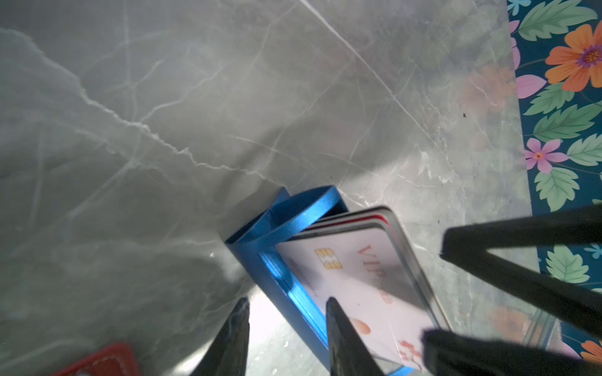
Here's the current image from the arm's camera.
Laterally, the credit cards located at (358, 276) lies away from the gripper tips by 0.03 meters right.
